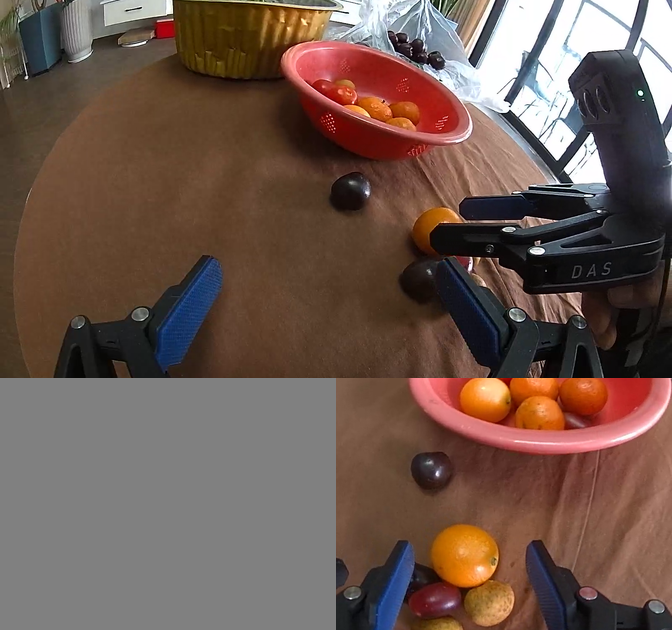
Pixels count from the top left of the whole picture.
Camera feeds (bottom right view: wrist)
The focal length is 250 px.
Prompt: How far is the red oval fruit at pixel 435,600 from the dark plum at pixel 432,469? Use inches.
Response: about 3.4 inches

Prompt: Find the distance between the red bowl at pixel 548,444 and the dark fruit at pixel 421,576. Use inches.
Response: about 3.8 inches

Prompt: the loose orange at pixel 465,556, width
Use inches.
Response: about 1.4 inches

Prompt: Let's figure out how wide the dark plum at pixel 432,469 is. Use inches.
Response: about 1.2 inches

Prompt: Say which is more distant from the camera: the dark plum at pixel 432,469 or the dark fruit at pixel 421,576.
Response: the dark plum

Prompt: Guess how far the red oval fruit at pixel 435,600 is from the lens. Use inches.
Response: about 4.5 inches

